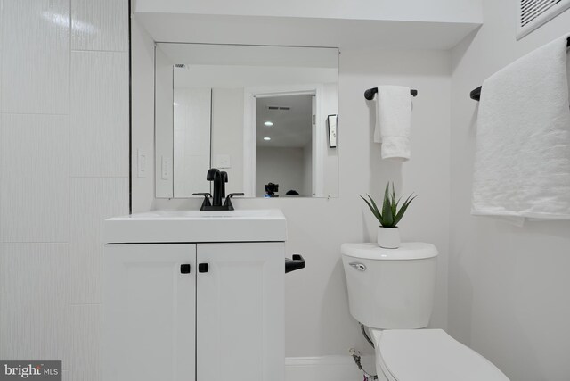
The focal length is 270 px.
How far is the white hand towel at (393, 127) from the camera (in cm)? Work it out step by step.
Endpoints: (394, 85), (392, 158)
True span ≈ 35.2 cm
Span in the image = √((394 − 392)² + (158 − 85)²) = 73 px
Depth = focal length × true span / span in the image = 270 × 35.2 / 73 = 130.2 cm
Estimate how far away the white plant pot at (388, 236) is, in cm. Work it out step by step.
Endpoints: (377, 237), (400, 237)
True span ≈ 10.5 cm
Span in the image = 400 − 377 = 23 px
Depth = focal length × true span / span in the image = 270 × 10.5 / 23 = 123.3 cm
